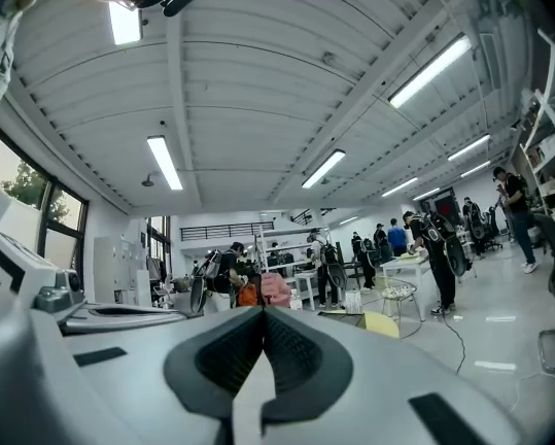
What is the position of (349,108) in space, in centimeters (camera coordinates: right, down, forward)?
(91.2, -142.4, 163.2)

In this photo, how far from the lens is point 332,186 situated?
422.3cm

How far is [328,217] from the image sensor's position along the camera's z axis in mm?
5819

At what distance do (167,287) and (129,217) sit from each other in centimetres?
210.3

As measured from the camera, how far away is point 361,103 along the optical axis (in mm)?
1528

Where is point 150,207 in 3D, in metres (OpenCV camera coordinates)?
(-3.210, -0.417, 3.254)

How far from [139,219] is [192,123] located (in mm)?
3800

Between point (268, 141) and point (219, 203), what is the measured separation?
2.26 m

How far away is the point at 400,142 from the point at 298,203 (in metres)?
2.96

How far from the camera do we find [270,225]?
5.59 meters

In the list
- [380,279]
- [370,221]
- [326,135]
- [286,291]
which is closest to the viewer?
[380,279]

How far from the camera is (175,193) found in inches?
121.70

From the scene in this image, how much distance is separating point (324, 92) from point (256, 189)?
2.55m

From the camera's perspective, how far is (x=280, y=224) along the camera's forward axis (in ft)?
17.55

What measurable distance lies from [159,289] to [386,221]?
7242mm

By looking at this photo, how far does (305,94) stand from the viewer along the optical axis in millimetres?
1579

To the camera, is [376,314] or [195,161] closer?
[376,314]

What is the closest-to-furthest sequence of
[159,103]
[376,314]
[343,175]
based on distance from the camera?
[376,314], [159,103], [343,175]

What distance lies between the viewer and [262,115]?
5.934 ft

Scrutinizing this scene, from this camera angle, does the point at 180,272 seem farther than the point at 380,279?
Yes

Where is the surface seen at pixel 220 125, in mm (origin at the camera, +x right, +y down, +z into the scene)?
(-731, -1301, 1807)

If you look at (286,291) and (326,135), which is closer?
(326,135)

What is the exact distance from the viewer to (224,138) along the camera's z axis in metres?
2.05
